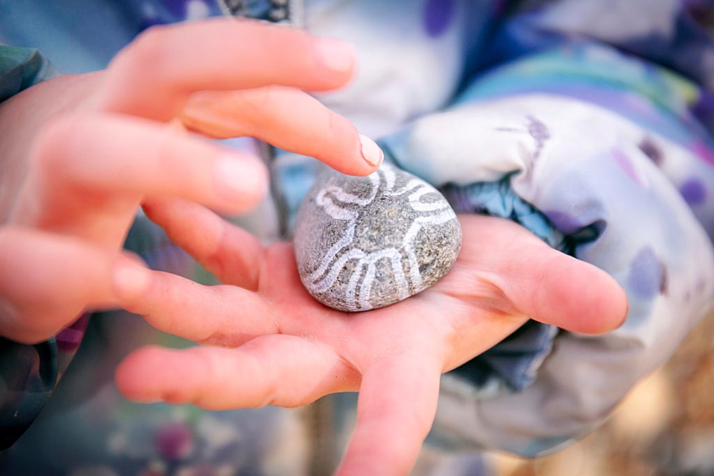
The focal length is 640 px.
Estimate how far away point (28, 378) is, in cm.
14.3
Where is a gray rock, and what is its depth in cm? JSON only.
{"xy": [374, 239], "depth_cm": 15.1}
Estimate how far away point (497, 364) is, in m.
0.180
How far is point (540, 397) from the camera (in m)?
0.181
